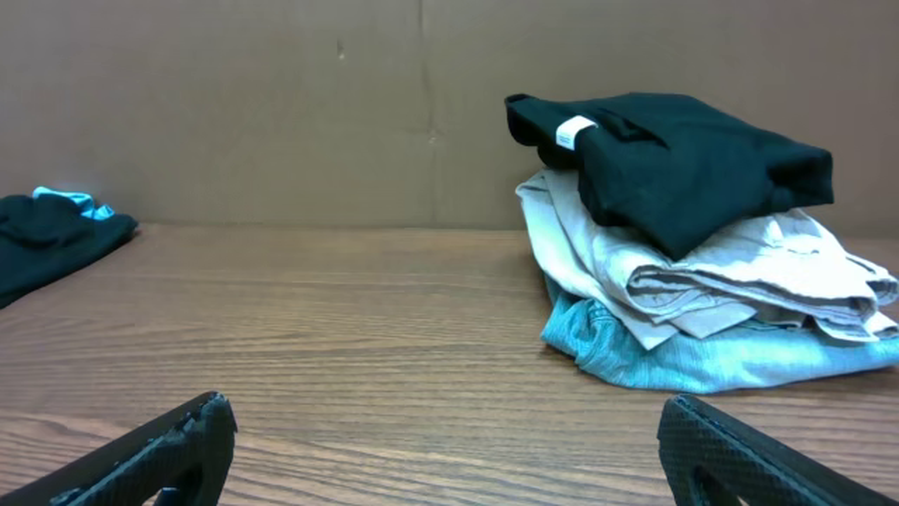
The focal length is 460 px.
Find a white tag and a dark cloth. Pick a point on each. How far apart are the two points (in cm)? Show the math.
White tag: pixel (566, 132), depth: about 37.8 cm
Dark cloth: pixel (684, 170), depth: about 34.1 cm
Difference in the image plane: about 8.8 cm
Depth difference = 37.8 - 34.1 = 3.7 cm
Distance = sqrt(difference in the image plane^2 + depth difference^2) = sqrt(8.8^2 + 3.7^2) = 9.5 cm
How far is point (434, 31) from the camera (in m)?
0.52
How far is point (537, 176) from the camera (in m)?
0.51
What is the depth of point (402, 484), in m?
0.29
